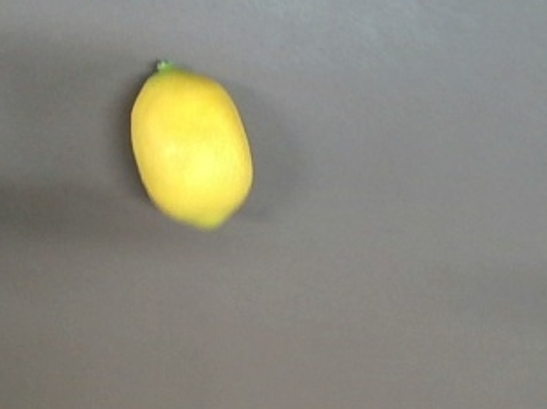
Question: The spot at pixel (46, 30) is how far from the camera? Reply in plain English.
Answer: The camera sees the spot at pixel (46, 30) at a depth of 35.3 centimeters.

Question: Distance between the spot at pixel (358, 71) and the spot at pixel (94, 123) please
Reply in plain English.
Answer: The distance separating the spot at pixel (358, 71) and the spot at pixel (94, 123) is roughly 14.9 centimeters.

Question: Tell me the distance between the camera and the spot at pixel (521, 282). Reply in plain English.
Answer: Along the camera's viewing axis, the spot at pixel (521, 282) is 43.4 centimeters out.

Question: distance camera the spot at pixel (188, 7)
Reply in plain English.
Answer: The z-distance from the camera to the spot at pixel (188, 7) is 36.0 centimeters.

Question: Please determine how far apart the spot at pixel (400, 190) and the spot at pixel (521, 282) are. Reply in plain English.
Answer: Between the spot at pixel (400, 190) and the spot at pixel (521, 282), the distance is 10.1 centimeters.

